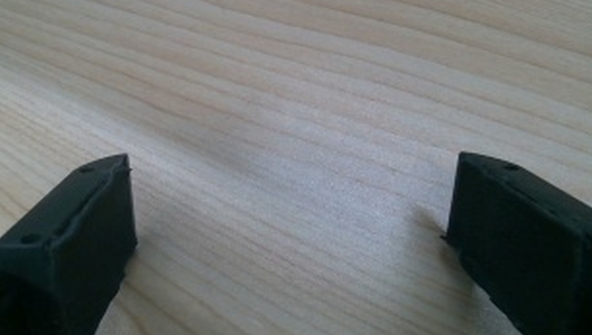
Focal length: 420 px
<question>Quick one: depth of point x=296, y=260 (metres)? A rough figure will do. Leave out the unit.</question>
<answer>0.11</answer>
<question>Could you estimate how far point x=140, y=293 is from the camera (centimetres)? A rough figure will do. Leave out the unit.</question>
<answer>10</answer>
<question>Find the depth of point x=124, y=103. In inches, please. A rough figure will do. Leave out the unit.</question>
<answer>5</answer>
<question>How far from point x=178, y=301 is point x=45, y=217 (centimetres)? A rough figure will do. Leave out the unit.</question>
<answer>5</answer>
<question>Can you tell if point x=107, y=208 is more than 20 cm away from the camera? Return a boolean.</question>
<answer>False</answer>
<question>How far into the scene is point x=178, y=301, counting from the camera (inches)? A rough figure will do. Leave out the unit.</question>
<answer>4</answer>
